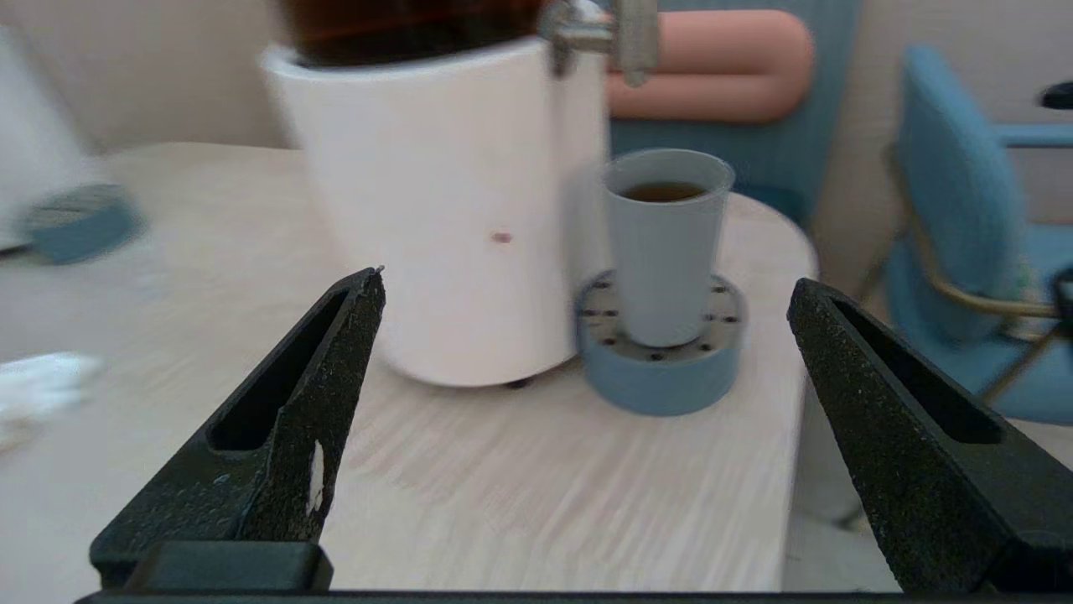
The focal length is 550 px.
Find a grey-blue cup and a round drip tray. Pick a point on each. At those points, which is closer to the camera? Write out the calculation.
Grey-blue cup: pixel (665, 231), depth ≈ 32.2 cm
Round drip tray: pixel (657, 380), depth ≈ 37.1 cm
Compare the depths: 32.2 < 37.1
Closer to the camera: grey-blue cup
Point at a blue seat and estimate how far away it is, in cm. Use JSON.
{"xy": [966, 194], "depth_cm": 66.6}
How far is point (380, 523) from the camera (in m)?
0.35
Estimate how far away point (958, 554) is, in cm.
7.7
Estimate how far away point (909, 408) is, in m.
0.09
